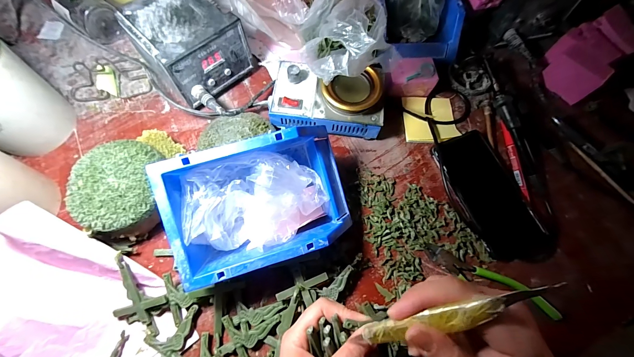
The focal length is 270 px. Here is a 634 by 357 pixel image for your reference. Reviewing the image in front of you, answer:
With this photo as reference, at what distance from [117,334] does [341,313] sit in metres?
0.25

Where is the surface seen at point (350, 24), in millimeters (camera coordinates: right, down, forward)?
(35, -160, 281)

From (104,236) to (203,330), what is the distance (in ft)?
0.50

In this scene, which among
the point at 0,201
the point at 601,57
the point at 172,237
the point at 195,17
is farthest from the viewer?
the point at 601,57

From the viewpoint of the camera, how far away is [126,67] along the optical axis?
1.381ft

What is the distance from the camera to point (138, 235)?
31.7 centimetres

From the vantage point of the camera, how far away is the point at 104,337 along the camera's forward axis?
0.946ft

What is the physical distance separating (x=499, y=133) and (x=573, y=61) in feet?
0.49

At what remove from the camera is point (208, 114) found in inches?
14.89

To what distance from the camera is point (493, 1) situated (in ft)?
1.33

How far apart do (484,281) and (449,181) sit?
128 mm

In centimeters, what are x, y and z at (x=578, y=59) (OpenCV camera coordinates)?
(38.1, -17.3, 39.5)

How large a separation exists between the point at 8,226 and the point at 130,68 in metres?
0.27

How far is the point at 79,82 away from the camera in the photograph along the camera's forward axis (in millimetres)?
415

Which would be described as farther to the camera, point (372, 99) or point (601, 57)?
point (601, 57)

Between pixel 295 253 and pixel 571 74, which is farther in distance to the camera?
pixel 571 74

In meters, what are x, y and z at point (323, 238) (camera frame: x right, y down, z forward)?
(0.007, 0.060, 0.270)

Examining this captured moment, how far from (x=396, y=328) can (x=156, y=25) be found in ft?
1.39

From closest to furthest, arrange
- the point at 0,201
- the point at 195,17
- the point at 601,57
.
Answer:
the point at 0,201
the point at 195,17
the point at 601,57

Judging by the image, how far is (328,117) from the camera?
0.35 m

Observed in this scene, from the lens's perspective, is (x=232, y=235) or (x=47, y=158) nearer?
(x=232, y=235)

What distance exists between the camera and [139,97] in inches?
16.08

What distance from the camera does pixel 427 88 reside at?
1.325 feet
